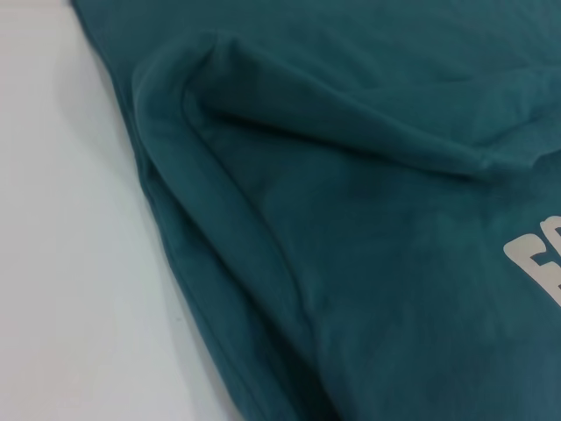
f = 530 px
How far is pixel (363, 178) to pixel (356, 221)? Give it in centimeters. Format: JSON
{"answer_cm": 3.1}
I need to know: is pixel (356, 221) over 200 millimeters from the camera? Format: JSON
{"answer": true}
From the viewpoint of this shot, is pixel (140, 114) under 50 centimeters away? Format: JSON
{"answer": true}
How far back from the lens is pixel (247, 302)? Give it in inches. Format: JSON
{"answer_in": 8.8}
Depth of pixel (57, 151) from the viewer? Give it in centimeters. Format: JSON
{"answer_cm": 23.5}
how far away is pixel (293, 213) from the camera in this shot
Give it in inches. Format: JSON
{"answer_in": 10.1}
